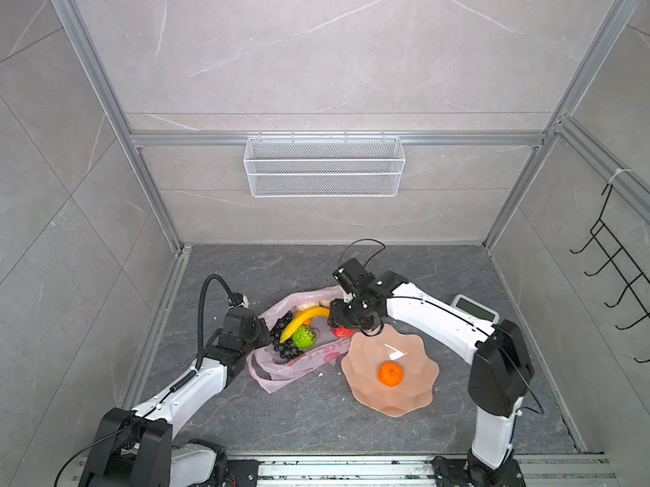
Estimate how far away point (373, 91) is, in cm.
84.9
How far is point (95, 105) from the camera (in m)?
0.834
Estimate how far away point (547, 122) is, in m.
0.920
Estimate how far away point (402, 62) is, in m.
0.804
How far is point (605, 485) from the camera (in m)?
0.741
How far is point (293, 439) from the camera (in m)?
0.810
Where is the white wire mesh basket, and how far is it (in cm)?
(383, 157), 93.9 cm
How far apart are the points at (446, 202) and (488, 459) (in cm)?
79.3
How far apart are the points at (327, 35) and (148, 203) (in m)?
0.740
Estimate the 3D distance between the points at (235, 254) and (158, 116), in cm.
49.7
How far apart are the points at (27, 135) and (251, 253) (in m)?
0.690
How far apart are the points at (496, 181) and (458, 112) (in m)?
0.295
